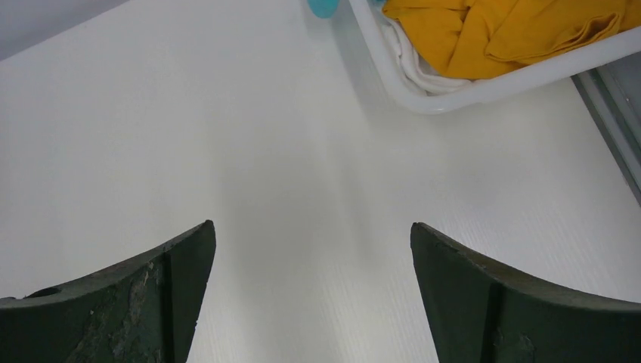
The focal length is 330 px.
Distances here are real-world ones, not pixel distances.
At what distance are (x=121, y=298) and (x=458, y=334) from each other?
9.4 cm

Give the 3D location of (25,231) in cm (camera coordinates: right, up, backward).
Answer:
(-40.5, -6.5, -44.2)

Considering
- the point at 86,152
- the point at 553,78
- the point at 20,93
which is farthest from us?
the point at 20,93

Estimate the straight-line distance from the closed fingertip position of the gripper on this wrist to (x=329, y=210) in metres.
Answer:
0.208

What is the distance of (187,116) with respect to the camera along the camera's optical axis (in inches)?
16.45

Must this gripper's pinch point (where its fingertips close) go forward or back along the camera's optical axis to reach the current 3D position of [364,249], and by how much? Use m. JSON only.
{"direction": "forward", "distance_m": 0.192}

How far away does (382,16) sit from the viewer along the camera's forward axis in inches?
12.36

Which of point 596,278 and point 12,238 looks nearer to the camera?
point 596,278

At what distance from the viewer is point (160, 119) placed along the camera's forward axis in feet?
1.399

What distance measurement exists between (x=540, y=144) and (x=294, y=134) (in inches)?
10.09

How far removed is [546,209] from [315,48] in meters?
0.305

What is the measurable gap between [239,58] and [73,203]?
29.5 centimetres

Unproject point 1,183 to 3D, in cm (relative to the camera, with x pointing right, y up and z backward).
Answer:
(-46.1, 0.0, -46.7)

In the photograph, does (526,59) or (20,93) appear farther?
(20,93)

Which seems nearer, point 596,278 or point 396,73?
point 396,73

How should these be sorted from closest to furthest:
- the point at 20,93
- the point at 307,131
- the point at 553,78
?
the point at 553,78 → the point at 307,131 → the point at 20,93

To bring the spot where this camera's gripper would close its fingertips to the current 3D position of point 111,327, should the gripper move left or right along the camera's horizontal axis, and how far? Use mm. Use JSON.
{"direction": "left", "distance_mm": 44}

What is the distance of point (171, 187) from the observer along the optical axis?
404mm

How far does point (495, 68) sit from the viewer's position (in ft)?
0.982

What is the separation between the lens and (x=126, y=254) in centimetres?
40.1

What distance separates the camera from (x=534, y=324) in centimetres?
6.5

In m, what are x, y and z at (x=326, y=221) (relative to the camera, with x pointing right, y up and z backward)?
(0.007, -0.041, -0.355)

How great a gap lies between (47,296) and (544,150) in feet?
1.248

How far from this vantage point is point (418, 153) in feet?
1.136

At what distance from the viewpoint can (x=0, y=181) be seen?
1.534 ft

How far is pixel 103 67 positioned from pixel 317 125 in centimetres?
33.4

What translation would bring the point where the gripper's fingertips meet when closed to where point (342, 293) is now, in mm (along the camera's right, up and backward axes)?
(26, -94, -189)
